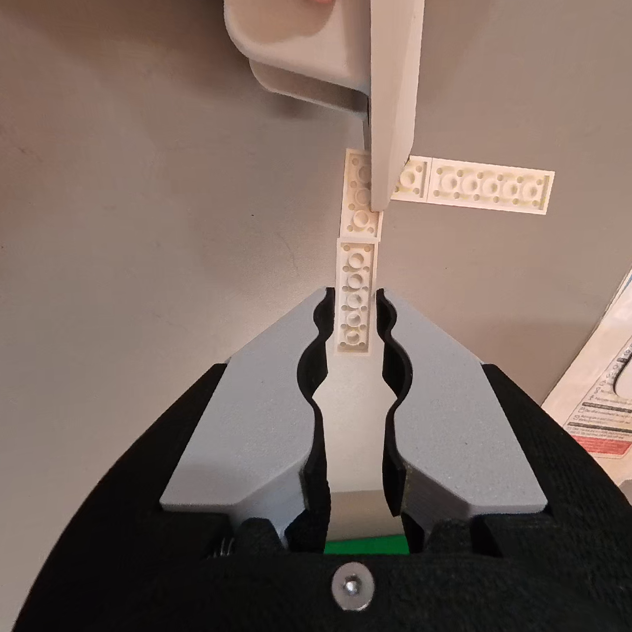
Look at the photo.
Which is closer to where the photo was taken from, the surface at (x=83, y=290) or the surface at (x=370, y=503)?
The surface at (x=83, y=290).
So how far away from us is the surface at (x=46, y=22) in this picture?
178 millimetres.
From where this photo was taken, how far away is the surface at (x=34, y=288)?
232 millimetres.
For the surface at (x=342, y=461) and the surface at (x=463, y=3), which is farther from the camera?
The surface at (x=342, y=461).
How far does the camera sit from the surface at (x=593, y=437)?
376 millimetres.
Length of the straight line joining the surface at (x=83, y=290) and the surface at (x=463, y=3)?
256 millimetres.
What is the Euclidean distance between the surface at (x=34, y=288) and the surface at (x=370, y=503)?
332 millimetres.
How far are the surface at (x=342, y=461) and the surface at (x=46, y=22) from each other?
335 millimetres.
